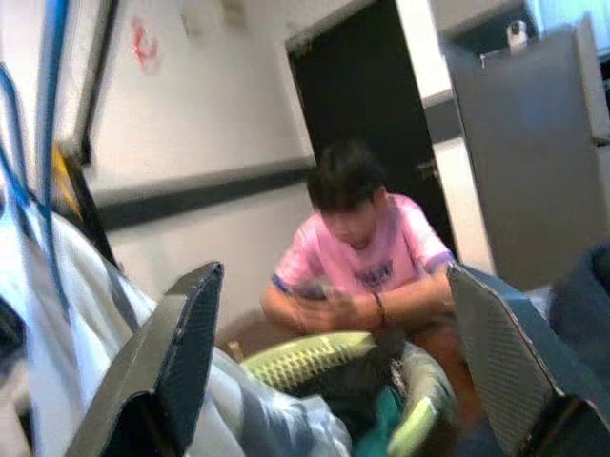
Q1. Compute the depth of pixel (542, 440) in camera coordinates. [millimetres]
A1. It's roughly 68 mm from the lens.

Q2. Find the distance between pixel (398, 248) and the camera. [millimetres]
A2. Somewhere near 927 mm.

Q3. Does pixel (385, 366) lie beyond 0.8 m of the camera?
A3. no

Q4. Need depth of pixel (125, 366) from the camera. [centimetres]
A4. 7.2 cm from the camera.

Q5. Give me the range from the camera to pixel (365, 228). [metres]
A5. Its depth is about 0.846 m.

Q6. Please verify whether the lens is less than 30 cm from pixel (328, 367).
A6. no

